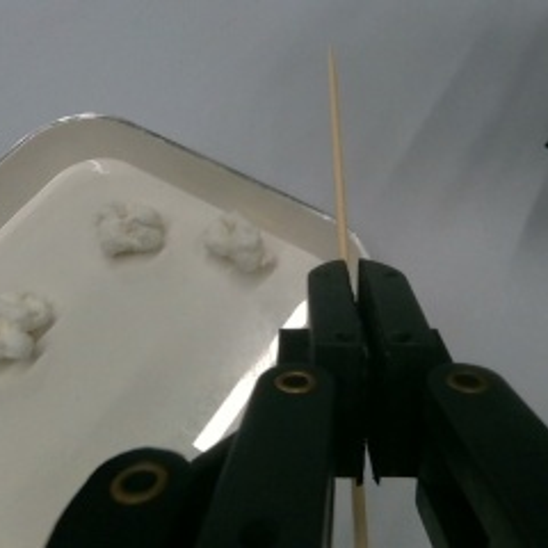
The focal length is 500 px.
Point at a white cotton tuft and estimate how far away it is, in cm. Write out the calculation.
Position in the image: (129, 222)
Edge pixels: (97, 228), (163, 228)
Size in the image = 163 - 97 = 66 px
Actual size ≈ 2.3 cm
Depth = focal length · actual size / size in the image = 500 · 2.3 / 66 = 17.4 cm
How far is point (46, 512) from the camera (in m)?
0.145
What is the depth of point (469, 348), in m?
0.171
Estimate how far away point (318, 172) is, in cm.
20.9
